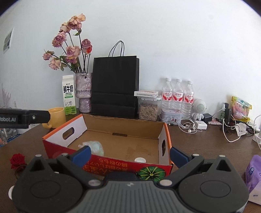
[request] Please tell me the depth of point 98,33 as seen from the camera. Use metres. Roughly is fine.
[reply] 0.63 metres
[request] What's the distance to point 190,76 from the camera position, in metres? Roughly is fine.
[reply] 0.61 metres
[request] Not the pixel distance, the real one: how far is point 192,32 from point 78,34, in metres? Roughly is fine.
[reply] 0.63 metres
[request] How far into the scene is point 93,96, counting from the camera, in metres? Roughly is fine.
[reply] 0.66 metres
[request] Calculate the distance from point 190,76 to point 157,38. Use metres. Roughly is fine.
[reply] 0.29 metres
